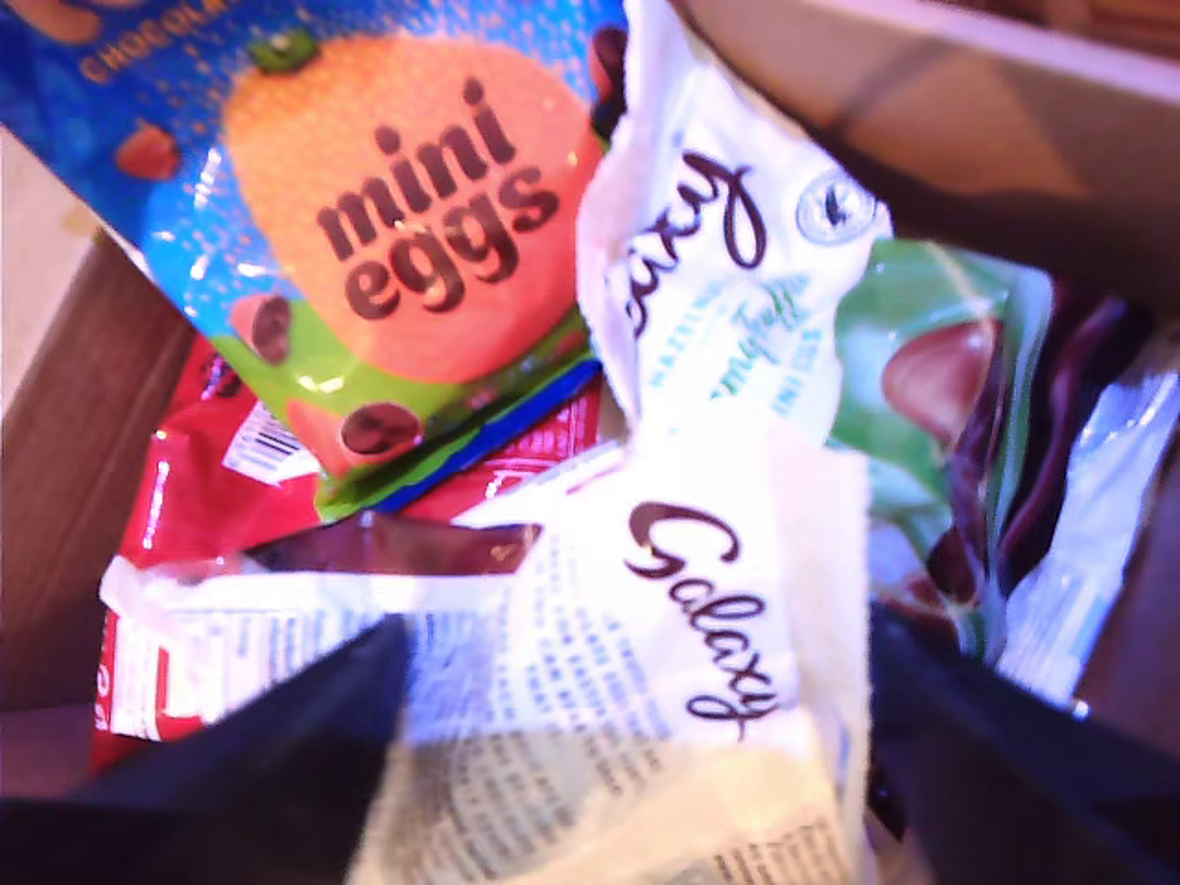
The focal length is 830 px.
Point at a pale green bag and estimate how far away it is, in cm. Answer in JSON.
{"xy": [941, 408], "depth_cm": 12.4}
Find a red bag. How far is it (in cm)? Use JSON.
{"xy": [205, 463], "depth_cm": 18.0}
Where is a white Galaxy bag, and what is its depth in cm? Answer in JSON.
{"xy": [627, 684], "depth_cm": 10.2}
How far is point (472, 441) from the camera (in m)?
0.174
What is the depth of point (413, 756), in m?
0.112
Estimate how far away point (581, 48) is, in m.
0.140
